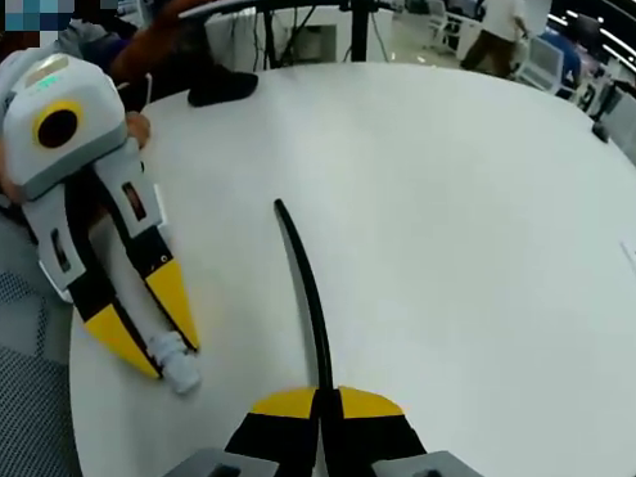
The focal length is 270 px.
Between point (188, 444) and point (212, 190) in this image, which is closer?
point (188, 444)

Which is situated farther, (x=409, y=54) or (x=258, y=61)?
(x=409, y=54)

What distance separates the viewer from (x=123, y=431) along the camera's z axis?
0.099m

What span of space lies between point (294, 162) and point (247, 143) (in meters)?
0.061

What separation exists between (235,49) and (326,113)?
123.9 centimetres

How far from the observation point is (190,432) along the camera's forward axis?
106mm

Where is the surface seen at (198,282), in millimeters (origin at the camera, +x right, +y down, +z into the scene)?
(-77, 27, 161)

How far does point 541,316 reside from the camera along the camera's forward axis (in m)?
0.140

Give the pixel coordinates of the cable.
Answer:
(307, 286)

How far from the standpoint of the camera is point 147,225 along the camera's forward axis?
13.0 cm

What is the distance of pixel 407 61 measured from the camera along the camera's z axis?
2553 millimetres

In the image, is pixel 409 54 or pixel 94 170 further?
pixel 409 54

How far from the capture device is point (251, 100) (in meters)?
0.312

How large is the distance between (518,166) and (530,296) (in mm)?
173

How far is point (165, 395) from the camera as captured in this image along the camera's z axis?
11.7 cm

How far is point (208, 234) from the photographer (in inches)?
7.24

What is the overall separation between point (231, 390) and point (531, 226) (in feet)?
0.865

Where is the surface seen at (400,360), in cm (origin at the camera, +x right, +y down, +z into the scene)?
(4.5, 6.6, 13.2)
